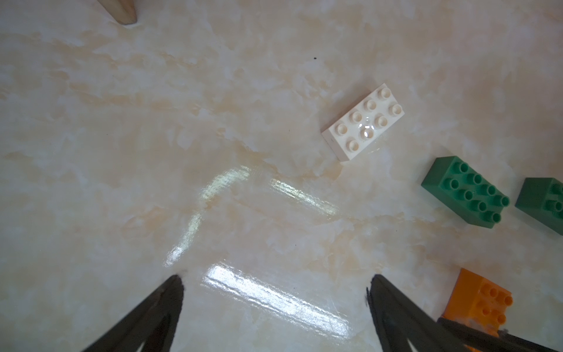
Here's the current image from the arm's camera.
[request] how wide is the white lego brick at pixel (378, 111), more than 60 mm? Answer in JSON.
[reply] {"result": false}
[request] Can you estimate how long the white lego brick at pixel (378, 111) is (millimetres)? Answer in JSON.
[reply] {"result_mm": 67}
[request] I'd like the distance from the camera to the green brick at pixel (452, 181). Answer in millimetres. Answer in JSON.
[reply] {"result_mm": 174}
